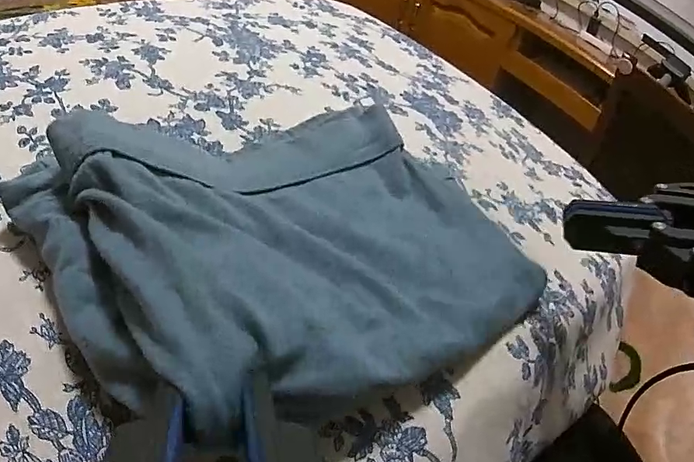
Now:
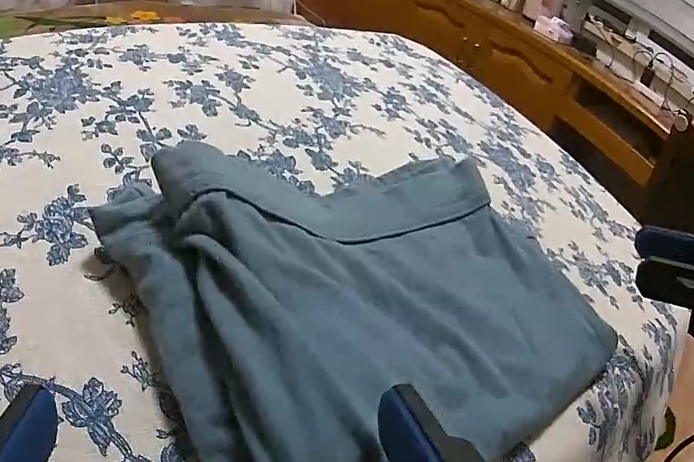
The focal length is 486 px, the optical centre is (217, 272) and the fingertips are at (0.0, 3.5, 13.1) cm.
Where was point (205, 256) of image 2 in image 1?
[94, 213]
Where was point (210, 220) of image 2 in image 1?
[97, 179]
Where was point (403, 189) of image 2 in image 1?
[309, 138]
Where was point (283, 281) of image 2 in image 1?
[174, 229]
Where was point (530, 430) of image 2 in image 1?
[453, 361]
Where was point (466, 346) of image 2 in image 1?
[378, 282]
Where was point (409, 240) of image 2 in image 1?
[315, 186]
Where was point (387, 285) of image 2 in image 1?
[289, 229]
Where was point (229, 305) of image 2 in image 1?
[116, 256]
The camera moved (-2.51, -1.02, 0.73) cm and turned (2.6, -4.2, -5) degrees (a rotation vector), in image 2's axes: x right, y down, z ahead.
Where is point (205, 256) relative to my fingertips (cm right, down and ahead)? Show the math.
Same point in image 1: (94, 213)
Lens distortion: small
With the camera's turn undone = (94, 213) rotated by (-2.6, 4.2, 5) degrees = (136, 227)
Disparity in x = 136 - 205 = -69 px
Pixels from centre = 136 - 217 = -81 px
Depth = (focal length * move right - pixels from centre * move ahead) / disparity = (486 * (-2.51) - (-81) * 0.73) / (-69) = (-1219.86 - (-59.13)) / (-69) = -1160.73 / (-69) = 16.8 cm
Right of the camera = (x - centre x) * depth / focal length = (205 - 217) * 16.8 / 486 = -0.4 cm
Down from the camera = (y - centre y) * depth / focal length = (256 - 272) * 16.8 / 486 = -0.6 cm
From the fingertips = (right, down, depth) - fingertips = (-0.4, -0.6, 16.8) - (0.0, 3.5, 13.1) = (-0.4, -4.1, 3.7) cm
Is that point where the fingertips would close? no
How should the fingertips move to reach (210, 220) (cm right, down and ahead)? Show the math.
Same point in image 1: (97, 179)
Lens distortion: small
With the camera's turn undone = (97, 179) rotated by (-2.6, 4.2, 5) degrees = (142, 195)
Disparity in x = 142 - 210 = -68 px
Pixels from centre = 142 - 217 = -75 px
Depth = (focal length * move right - pixels from centre * move ahead) / disparity = (486 * (-2.51) - (-75) * 0.73) / (-68) = (-1219.86 - (-54.75)) / (-68) = -1165.11 / (-68) = 17.1 cm
Right of the camera = (x - centre x) * depth / focal length = (210 - 217) * 17.1 / 486 = -0.2 cm
Down from the camera = (y - centre y) * depth / focal length = (220 - 272) * 17.1 / 486 = -1.8 cm
From the fingertips = (right, down, depth) - fingertips = (-0.2, -1.8, 17.1) - (0.0, 3.5, 13.1) = (-0.2, -5.3, 4.0) cm
Is that point where the fingertips would close? no
